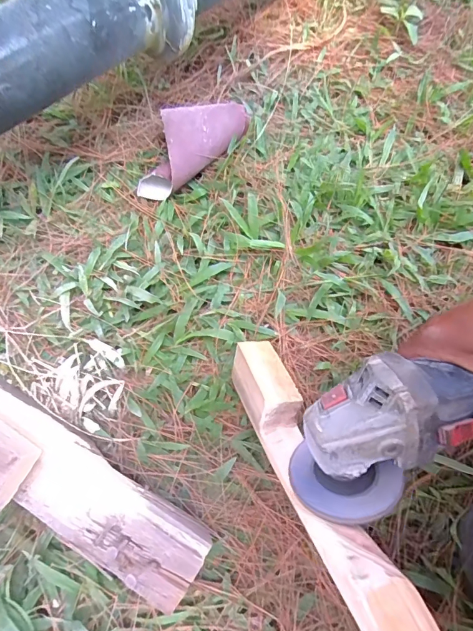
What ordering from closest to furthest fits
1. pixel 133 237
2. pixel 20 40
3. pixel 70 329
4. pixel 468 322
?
pixel 468 322
pixel 20 40
pixel 70 329
pixel 133 237

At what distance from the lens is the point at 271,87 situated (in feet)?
2.004

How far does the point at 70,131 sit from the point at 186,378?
37.1 cm

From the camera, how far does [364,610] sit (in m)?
0.244

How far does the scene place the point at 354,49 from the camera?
657 millimetres

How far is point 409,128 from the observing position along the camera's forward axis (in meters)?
0.583

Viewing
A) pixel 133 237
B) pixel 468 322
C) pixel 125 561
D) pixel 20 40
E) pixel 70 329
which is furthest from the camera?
pixel 133 237

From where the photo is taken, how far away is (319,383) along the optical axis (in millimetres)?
450

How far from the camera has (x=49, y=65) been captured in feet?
1.296

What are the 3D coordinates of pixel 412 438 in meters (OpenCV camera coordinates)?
(0.115, 0.080, 0.272)

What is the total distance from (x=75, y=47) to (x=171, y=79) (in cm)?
23.1

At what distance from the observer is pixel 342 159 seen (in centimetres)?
56.1

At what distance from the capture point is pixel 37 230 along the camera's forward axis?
0.497 meters

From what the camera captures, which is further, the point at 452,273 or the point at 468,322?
the point at 452,273

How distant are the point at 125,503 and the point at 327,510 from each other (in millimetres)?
162

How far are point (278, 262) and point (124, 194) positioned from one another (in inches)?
8.65

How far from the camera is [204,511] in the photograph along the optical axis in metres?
0.386

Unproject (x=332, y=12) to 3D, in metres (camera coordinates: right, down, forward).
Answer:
(0.158, -0.500, 0.683)

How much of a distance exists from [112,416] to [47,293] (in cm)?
17.1

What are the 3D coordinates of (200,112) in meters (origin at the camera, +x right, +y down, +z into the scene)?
(-0.045, -0.252, 0.516)

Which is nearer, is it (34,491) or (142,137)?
(34,491)

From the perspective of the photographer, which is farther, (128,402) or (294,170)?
(294,170)

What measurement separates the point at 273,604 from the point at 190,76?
662 mm
